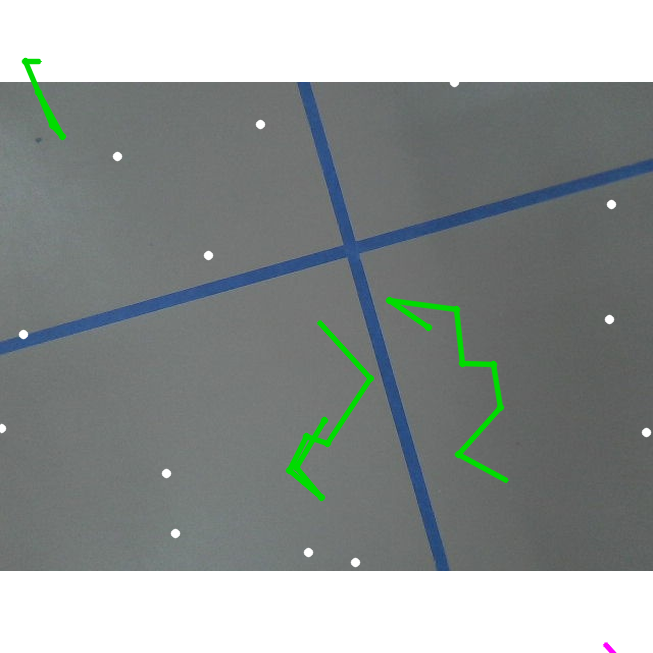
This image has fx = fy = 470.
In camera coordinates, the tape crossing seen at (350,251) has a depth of 0.394 m.
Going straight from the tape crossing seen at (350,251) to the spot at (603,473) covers 0.279 m.
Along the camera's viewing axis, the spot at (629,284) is 0.390 m out.
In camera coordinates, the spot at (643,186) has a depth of 0.390 m.
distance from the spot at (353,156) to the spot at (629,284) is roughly 0.251 m
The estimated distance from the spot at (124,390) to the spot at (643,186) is 0.464 m.
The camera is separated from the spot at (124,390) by 0.397 m.
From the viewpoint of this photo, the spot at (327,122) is 0.396 m away.
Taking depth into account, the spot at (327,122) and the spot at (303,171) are 0.046 m apart.
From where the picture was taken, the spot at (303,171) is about 0.396 m away.
